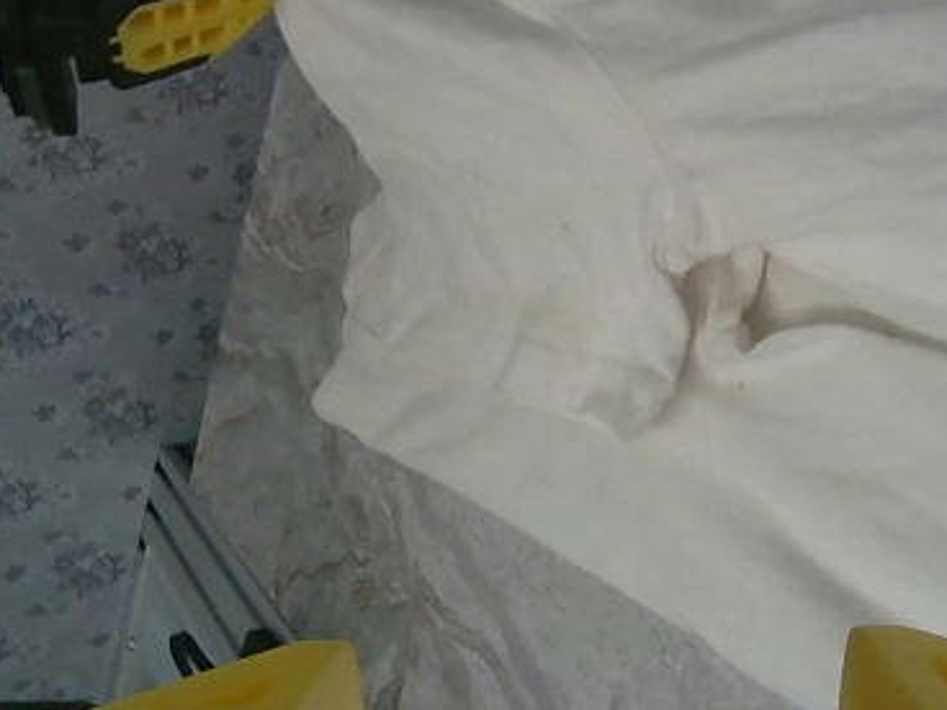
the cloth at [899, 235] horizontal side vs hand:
right
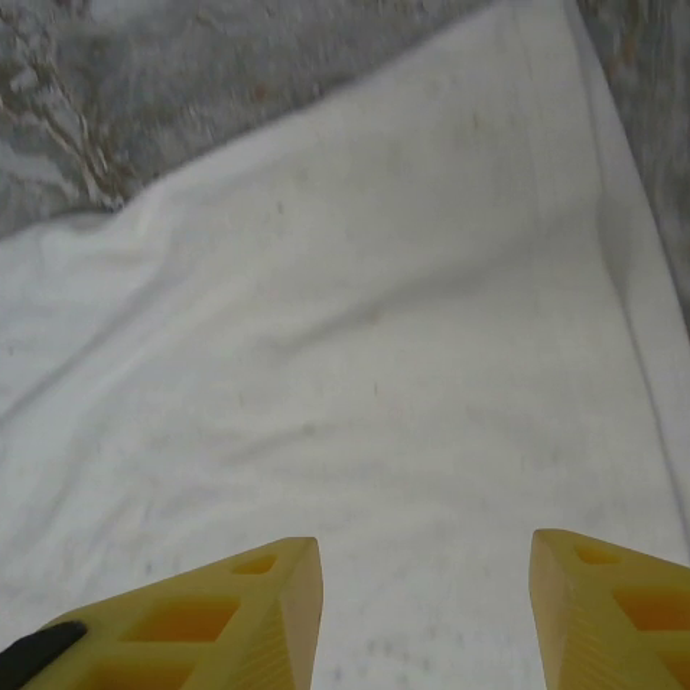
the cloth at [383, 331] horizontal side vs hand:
left
